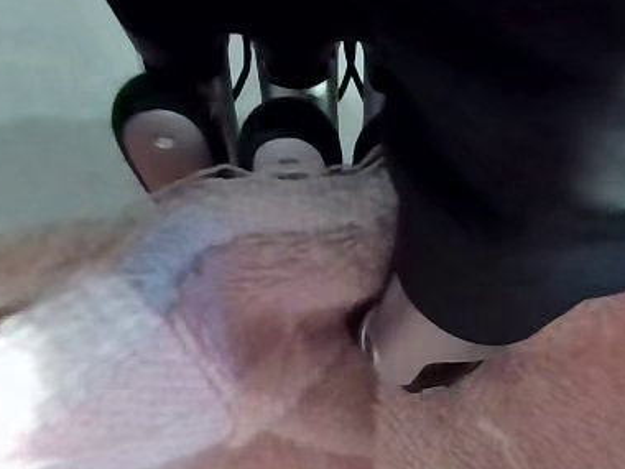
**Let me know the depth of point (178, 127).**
about 17.6cm

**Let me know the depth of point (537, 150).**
about 6.4cm

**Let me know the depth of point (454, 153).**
about 7.6cm

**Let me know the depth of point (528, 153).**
about 6.5cm

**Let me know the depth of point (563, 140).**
about 6.2cm

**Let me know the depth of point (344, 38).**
about 15.3cm

